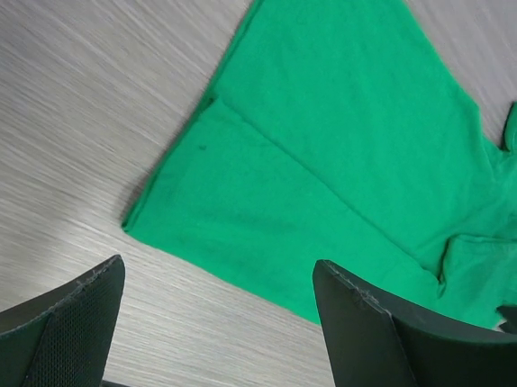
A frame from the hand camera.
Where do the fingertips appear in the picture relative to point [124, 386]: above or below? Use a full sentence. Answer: In the picture, the fingertips are above point [124, 386].
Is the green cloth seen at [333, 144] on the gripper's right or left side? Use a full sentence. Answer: Aligning the TCP with the green cloth seen at [333, 144] requires a shift to the right.
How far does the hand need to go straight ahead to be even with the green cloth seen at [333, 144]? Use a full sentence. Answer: The approach depth from the fingertips to the green cloth seen at [333, 144] is about 190 mm.
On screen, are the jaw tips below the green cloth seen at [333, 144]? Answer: Yes.
